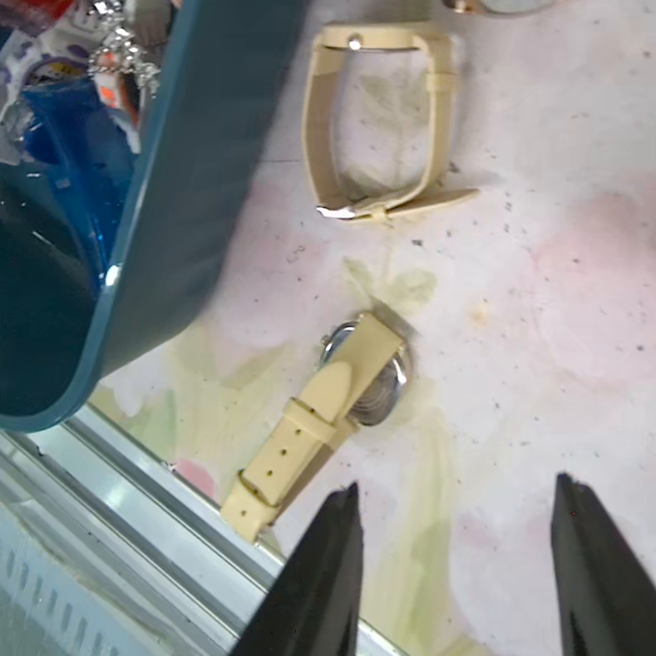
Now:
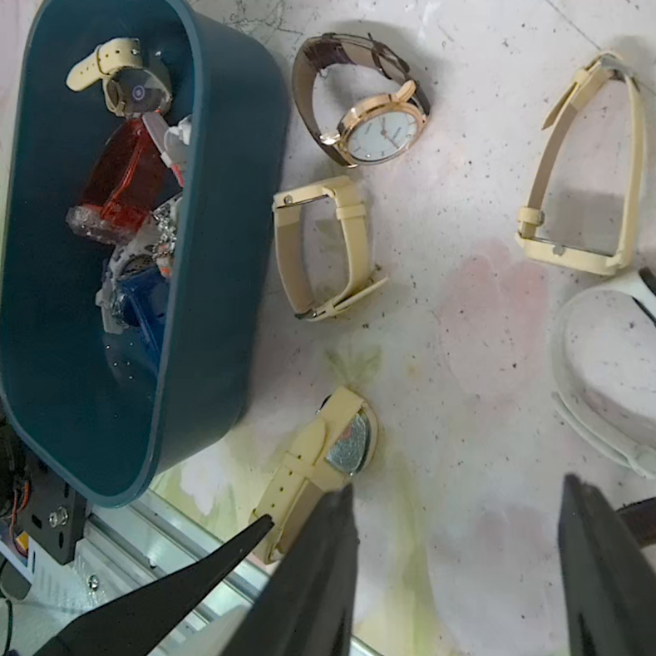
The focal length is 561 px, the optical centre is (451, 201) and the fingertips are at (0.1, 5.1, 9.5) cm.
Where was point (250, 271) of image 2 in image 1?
[252, 126]
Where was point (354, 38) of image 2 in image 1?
out of view
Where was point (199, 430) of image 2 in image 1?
[148, 333]
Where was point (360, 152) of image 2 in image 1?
out of view
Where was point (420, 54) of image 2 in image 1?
out of view
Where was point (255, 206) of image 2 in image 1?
[274, 31]
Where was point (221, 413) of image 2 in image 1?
[180, 312]
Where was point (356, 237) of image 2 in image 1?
[443, 122]
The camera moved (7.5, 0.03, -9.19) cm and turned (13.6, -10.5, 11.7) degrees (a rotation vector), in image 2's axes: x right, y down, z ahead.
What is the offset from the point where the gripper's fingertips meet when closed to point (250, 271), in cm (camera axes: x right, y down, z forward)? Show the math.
Same point in image 1: (252, 126)
Lens distortion: small
Corrected for the turn = (252, 126) rotated by (-13.6, 10.5, -11.7) degrees = (364, 290)
Disparity in x = 364 − 250 = 114 px
Pixels from centre = 364 − 451 = -87 px
Depth = (focal length × move right − pixels from centre × move ahead) ÷ disparity = (561 × 7.5 − (-87) × (-9.19)) ÷ 114 = (4207.5 − 799.53) ÷ 114 = 3407.97 ÷ 114 = 29.9 cm
Right of the camera ≈ -10.7 cm
Down from the camera ≈ 3.5 cm
From the fingertips = (right, down, depth) − fingertips = (-10.7, 3.5, 29.9) − (0.1, 5.1, 9.5) = (-10.8, -1.6, 20.4) cm
Between the fingers? no
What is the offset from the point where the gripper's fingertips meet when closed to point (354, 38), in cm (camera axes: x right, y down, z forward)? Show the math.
Same point in image 1: out of view, so can't triangulate
Depth by eye ≈ 26.6 cm
Right of the camera ≈ -4.6 cm
Down from the camera ≈ -7.2 cm
From the fingertips = (right, down, depth) − fingertips = (-4.6, -7.2, 26.6) − (0.1, 5.1, 9.5) = (-4.7, -12.3, 17.1) cm
Between the fingers? no
